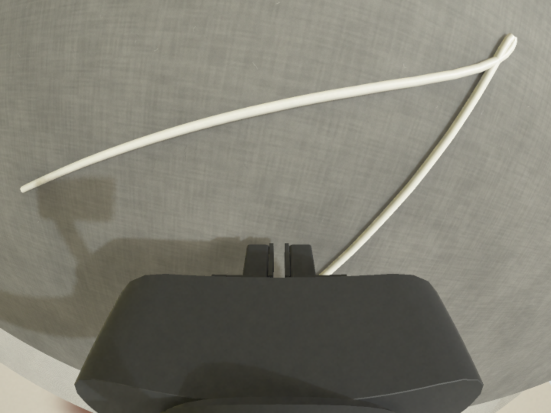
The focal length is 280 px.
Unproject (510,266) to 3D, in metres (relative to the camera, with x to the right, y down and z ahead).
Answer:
(0.191, 0.049, 0.173)

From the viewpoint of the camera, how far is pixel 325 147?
5.39 inches

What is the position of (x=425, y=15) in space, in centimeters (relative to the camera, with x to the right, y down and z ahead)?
(7.2, -9.2, 10.2)

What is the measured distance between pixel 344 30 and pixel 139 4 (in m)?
0.100

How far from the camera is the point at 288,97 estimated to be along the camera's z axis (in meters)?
0.126

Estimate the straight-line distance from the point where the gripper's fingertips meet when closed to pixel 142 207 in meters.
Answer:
0.085

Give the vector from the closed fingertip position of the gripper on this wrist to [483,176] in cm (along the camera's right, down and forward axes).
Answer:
(12.4, -4.1, 0.0)

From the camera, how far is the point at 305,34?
4.39 inches

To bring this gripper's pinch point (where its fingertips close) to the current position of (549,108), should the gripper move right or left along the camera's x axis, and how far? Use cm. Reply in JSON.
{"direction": "right", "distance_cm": 17.4}

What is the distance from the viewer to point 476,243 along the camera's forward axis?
162 mm

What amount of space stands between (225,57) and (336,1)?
5.8 centimetres

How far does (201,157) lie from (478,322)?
0.899 feet

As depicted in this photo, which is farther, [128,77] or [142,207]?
[142,207]

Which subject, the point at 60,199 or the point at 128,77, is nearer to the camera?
the point at 128,77

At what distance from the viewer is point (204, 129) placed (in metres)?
0.134

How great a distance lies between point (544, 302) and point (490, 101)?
0.833ft

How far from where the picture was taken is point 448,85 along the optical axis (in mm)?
117

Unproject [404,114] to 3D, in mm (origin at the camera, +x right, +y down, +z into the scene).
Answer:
(64, -46, 127)

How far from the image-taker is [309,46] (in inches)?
4.49

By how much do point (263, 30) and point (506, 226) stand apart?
199 mm

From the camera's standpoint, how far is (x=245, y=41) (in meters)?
0.114

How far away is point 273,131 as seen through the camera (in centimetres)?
13.4

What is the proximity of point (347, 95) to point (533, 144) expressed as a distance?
133 millimetres
